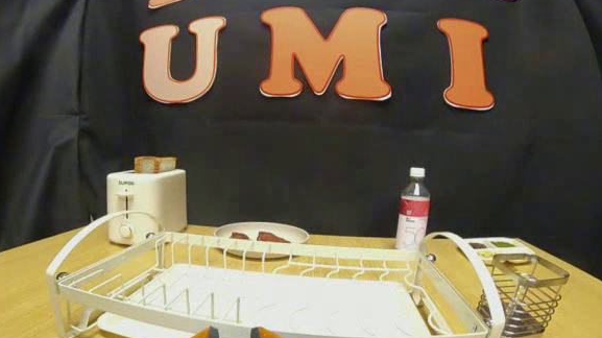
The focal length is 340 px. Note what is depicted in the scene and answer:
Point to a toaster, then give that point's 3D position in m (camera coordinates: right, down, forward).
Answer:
(146, 198), at (-0.284, 0.062, 0.584)

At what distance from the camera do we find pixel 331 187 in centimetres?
89.4

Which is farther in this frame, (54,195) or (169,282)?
(54,195)

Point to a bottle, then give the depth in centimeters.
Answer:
(413,209), 63.2 centimeters

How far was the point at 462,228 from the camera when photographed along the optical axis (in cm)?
85.0

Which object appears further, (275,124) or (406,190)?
(275,124)

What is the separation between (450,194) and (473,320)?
2.225 feet

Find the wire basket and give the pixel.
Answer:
(525, 294)

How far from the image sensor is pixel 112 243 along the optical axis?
613 mm

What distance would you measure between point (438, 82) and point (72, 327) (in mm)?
963

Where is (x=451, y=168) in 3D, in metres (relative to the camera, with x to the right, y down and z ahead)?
(0.404, -0.008, 0.853)

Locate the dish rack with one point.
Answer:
(289, 329)

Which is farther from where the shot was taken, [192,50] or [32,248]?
[192,50]

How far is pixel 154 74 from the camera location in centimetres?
94.8

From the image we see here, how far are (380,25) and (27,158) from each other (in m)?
1.092

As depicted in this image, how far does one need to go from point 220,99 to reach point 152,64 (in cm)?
27.7

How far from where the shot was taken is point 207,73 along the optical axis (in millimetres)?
927

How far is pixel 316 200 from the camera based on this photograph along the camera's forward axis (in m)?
0.898

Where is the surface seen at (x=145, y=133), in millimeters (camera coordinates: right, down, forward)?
(-469, -133, 962)

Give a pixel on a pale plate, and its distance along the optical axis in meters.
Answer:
(261, 232), 0.746 meters

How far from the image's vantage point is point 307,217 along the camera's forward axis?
90.2 centimetres

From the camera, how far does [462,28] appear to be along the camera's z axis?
2.737 ft
